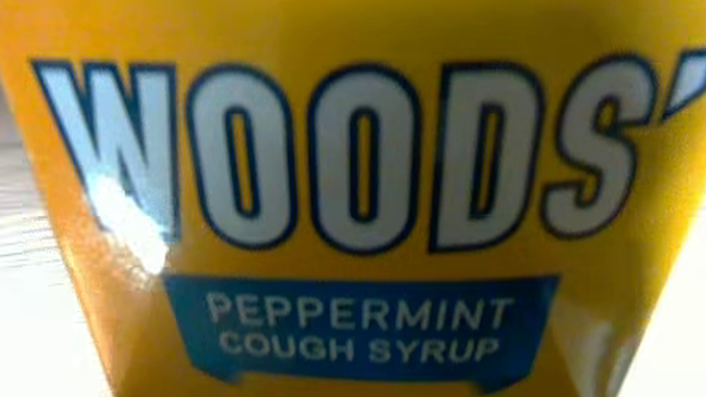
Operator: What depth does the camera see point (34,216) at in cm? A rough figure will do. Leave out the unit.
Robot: 14
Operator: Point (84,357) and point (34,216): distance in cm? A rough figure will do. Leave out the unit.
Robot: 5
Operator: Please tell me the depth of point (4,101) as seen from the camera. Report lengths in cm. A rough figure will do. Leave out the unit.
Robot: 12
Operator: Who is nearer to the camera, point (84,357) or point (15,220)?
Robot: point (15,220)
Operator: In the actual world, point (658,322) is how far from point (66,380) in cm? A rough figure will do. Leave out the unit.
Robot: 18
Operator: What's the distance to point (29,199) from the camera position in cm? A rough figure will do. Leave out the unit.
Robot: 13
